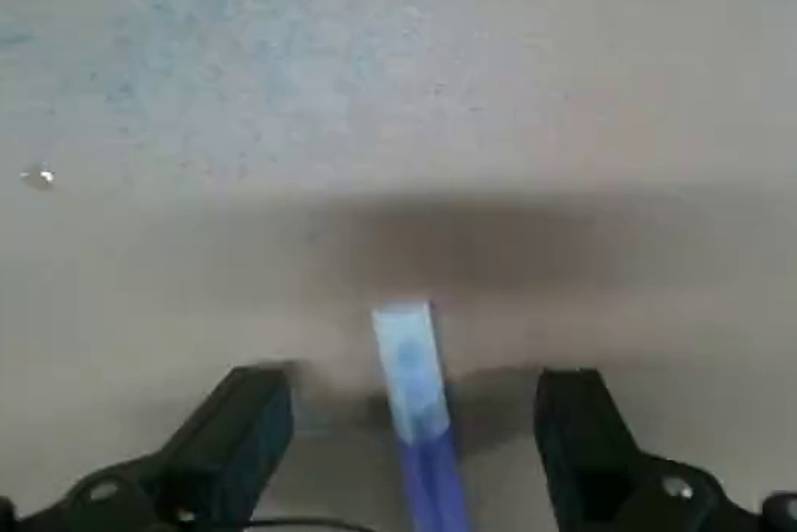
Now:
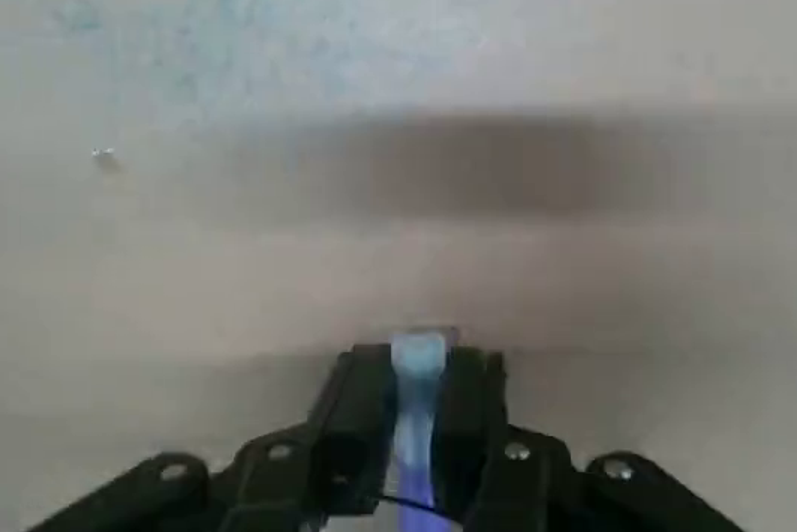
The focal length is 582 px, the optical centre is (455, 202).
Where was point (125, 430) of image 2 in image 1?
[48, 485]
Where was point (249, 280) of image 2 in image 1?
[191, 300]
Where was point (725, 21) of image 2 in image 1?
[662, 8]
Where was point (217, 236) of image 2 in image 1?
[156, 252]
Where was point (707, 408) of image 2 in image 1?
[687, 409]
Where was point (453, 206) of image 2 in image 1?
[405, 206]
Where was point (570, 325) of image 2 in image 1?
[535, 328]
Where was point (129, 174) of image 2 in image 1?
[60, 191]
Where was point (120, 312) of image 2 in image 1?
[47, 345]
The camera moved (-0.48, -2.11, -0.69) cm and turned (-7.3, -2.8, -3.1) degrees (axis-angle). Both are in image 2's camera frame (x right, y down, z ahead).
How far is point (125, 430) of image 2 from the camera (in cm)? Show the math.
Same point in image 1: (48, 485)
Lens distortion: small
With the camera's turn undone = (48, 485) rotated by (7.3, 2.8, 3.1) degrees = (96, 372)
Parallax in y = 372 - 430 = -58 px
Pixels from centre = 372 - 202 = 170 px
Depth = (focal length * move down - pixels from centre * move ahead) / parallax = (582 * (-2.11) - 170 * (-0.69)) / (-58) = (-1228.02 - (-117.3)) / (-58) = -1110.72 / (-58) = 19.2 cm
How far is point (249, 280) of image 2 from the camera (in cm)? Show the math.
Same point in image 1: (191, 300)
Lens distortion: small
With the camera's turn undone = (191, 300) rotated by (7.3, 2.8, 3.1) degrees = (225, 211)
Parallax in y = 211 - 280 = -69 px
Pixels from centre = 211 - 202 = 9 px
Depth = (focal length * move down - pixels from centre * move ahead) / parallax = (582 * (-2.11) - 9 * (-0.69)) / (-69) = (-1228.02 - (-6.21)) / (-69) = -1221.81 / (-69) = 17.7 cm
